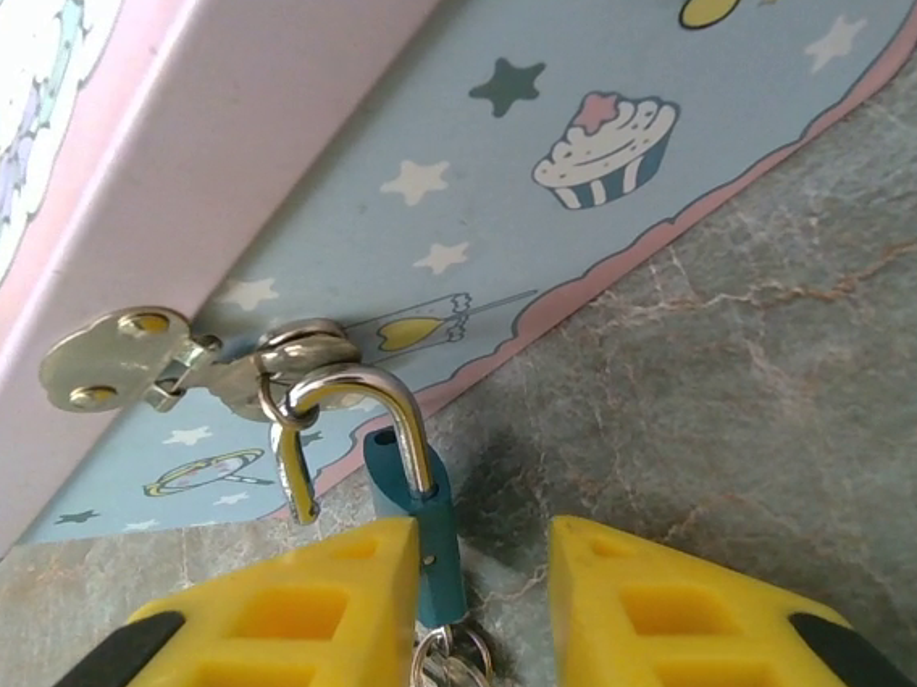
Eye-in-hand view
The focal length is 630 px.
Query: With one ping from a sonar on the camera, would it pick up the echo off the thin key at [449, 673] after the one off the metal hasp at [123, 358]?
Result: yes
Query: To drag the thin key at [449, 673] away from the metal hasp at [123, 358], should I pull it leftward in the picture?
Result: no
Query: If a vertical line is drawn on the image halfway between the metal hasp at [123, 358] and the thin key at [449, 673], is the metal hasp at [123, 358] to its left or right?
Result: left
